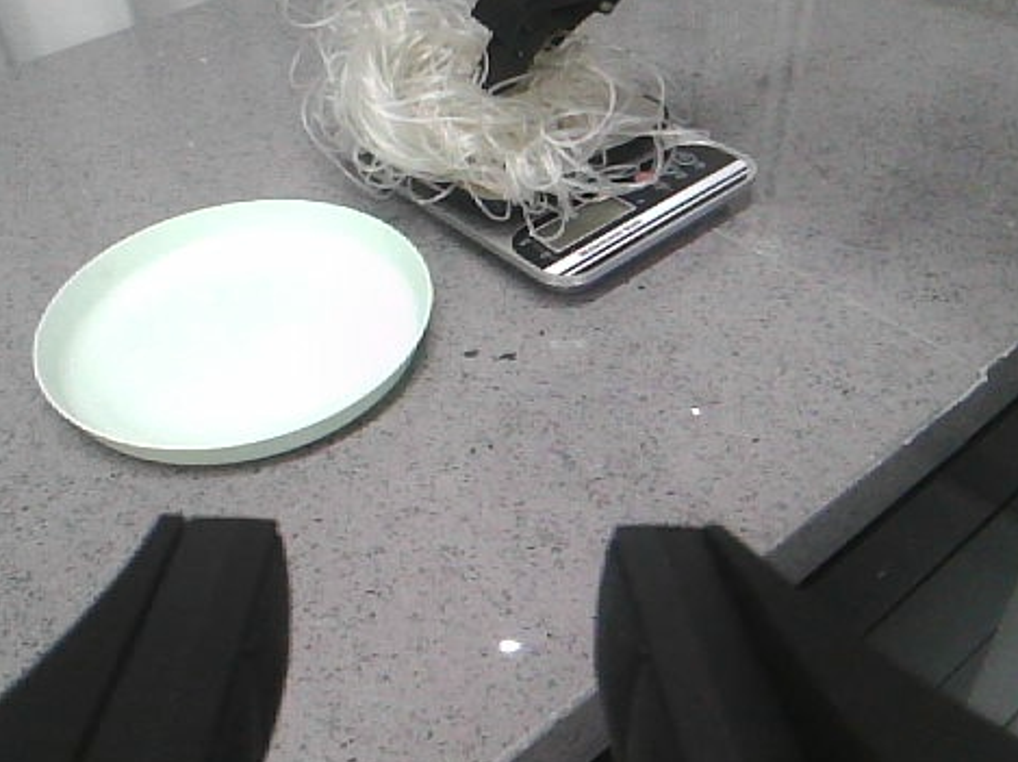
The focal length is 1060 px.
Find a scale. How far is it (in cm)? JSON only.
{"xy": [704, 176], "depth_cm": 55.0}
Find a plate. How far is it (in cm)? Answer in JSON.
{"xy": [237, 328], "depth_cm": 50.5}
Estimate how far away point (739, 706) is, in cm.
8.6
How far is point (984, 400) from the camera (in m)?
0.463
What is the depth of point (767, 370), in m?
0.465
